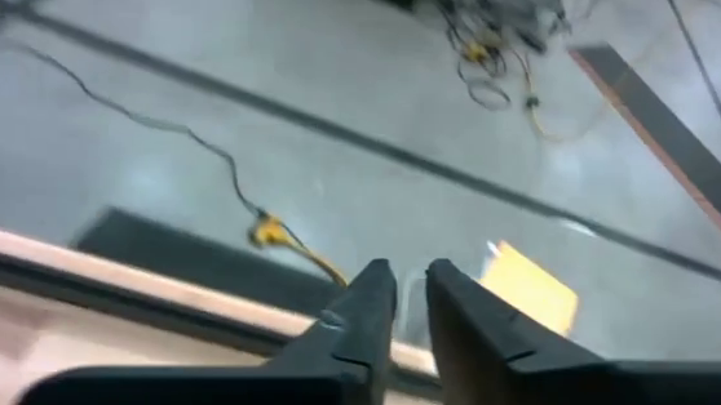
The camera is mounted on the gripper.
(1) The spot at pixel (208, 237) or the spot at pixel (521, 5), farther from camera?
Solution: The spot at pixel (521, 5).
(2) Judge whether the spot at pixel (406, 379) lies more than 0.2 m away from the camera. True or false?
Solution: True.
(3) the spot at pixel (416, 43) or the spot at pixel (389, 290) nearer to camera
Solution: The spot at pixel (389, 290).
